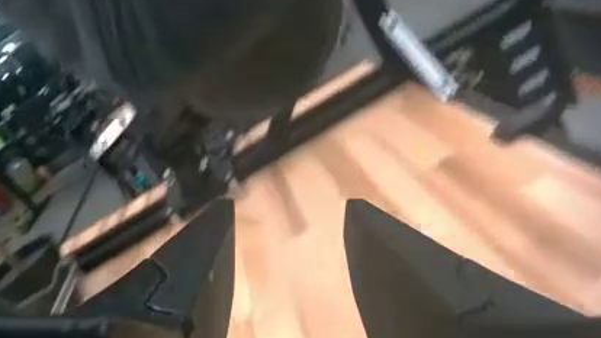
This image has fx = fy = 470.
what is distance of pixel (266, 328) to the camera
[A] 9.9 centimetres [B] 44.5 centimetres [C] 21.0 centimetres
[B] 44.5 centimetres
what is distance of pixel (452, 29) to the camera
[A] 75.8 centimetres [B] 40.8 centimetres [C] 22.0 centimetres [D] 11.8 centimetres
[A] 75.8 centimetres
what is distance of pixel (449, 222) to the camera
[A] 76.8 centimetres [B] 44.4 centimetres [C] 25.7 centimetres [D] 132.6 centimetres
[B] 44.4 centimetres
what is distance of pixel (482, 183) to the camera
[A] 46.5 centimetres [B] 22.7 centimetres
[A] 46.5 centimetres
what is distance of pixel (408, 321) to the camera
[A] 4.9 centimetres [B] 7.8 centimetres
[B] 7.8 centimetres
